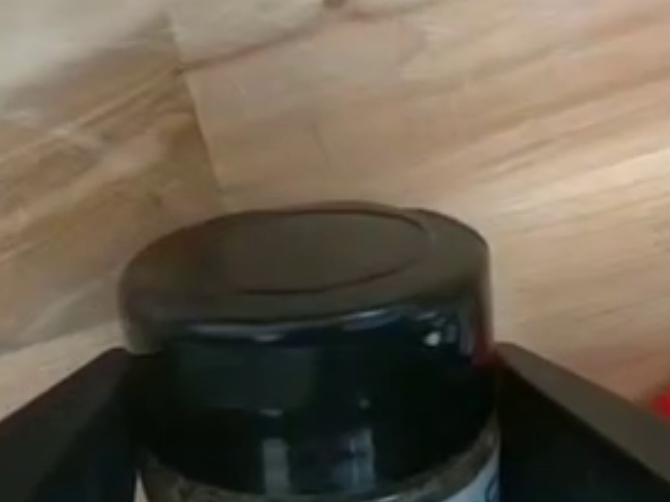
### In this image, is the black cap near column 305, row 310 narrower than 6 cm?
yes

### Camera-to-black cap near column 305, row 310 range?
roughly 8.3 cm

